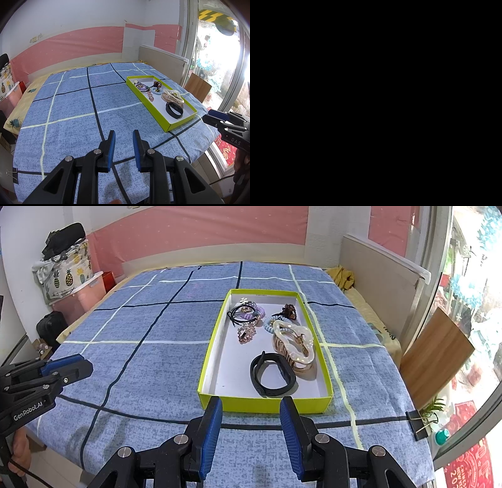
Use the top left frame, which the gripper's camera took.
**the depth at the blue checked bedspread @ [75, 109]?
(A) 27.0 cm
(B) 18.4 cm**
(A)

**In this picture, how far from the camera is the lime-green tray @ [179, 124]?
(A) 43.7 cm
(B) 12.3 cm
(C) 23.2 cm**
(C)

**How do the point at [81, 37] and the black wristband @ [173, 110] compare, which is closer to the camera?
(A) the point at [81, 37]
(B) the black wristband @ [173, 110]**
(B)

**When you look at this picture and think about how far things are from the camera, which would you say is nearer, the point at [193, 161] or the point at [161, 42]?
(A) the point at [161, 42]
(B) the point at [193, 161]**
(B)

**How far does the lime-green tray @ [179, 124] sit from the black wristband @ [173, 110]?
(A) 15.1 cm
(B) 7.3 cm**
(B)

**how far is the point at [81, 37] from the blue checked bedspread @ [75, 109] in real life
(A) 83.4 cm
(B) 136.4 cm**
(B)

